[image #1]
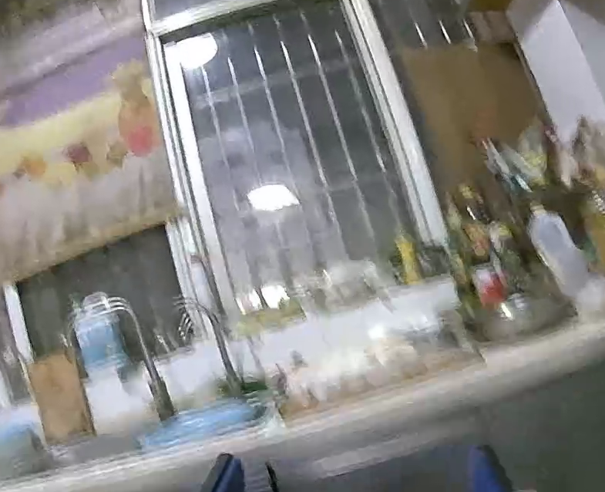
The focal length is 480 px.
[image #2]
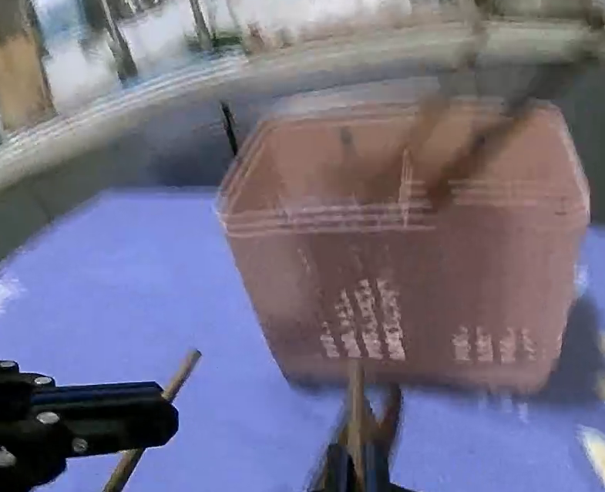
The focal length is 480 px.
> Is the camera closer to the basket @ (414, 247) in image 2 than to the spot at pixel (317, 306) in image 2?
Yes
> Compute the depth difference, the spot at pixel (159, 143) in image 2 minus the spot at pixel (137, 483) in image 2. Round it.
About 50 cm.
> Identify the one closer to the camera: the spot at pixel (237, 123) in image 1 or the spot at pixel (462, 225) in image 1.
The spot at pixel (462, 225) in image 1, it seems.
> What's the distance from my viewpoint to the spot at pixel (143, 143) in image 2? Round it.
Estimated at 72 cm.
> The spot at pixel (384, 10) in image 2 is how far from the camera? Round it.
Roughly 70 cm.
